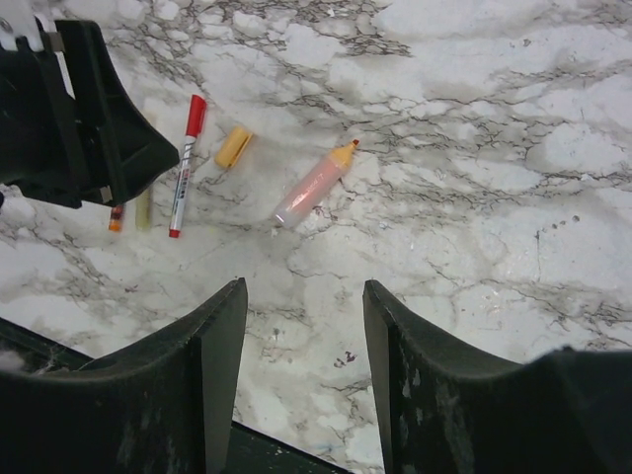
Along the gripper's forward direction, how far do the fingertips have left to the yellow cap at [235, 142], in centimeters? Roughly 21.9cm ahead of the tips.
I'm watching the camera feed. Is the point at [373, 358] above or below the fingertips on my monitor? In the 2D image, the point at [373, 358] is below the fingertips.
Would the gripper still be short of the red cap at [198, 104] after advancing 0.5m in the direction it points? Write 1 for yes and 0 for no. 0
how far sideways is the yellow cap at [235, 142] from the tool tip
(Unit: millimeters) About 70mm left.
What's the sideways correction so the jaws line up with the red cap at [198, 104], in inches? It's 4.3in left.
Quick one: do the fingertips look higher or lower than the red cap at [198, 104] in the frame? In the frame, the fingertips appear lower than the red cap at [198, 104].
